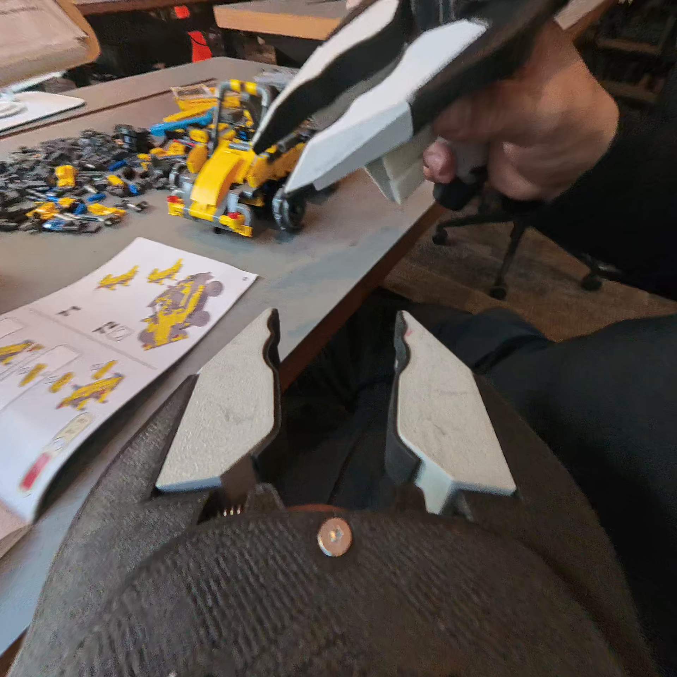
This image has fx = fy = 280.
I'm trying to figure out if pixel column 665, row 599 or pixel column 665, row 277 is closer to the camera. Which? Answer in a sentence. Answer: I'd say pixel column 665, row 599.
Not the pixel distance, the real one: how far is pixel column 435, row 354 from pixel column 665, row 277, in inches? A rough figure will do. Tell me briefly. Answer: About 10 inches apart.
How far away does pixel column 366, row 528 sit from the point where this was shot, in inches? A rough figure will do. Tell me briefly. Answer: 2 inches from the camera.
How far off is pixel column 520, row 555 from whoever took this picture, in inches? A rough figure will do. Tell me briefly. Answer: Around 2 inches.
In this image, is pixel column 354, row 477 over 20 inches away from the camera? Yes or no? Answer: No.
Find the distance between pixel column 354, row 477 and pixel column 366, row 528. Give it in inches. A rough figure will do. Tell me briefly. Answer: Estimated: 8 inches.
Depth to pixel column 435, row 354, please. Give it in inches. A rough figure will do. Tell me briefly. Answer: About 4 inches from the camera.
